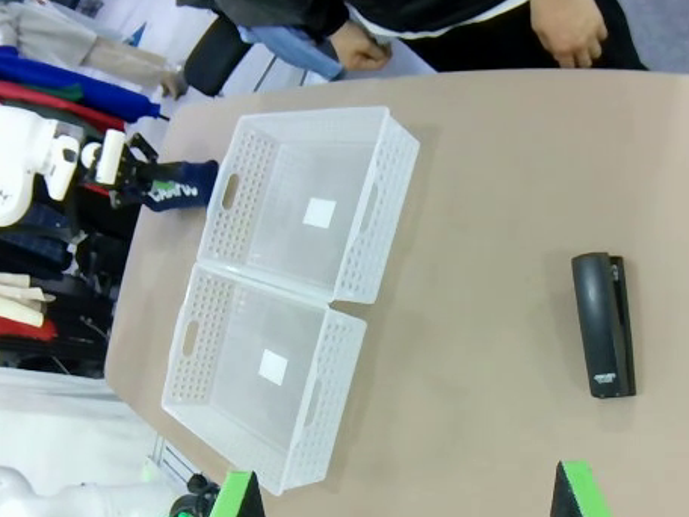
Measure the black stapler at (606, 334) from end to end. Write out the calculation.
Real span ≈ 11.4 cm
Edge pixels: (596, 252), (614, 396)
Apparent span = √((614 − 596)² + (396 − 252)²) = 145 px
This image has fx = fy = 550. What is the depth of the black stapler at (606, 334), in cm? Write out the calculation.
Depth = focal length × real span / apparent span = 550 × 11.4 / 145 = 43.2 cm
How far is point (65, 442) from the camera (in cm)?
183.6
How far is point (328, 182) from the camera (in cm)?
68.7
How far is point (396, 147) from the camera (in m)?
0.567
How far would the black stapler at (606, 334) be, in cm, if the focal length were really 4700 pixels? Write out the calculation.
Depth = focal length × real span / apparent span = 4700 × 11.4 / 145 = 369.5 cm
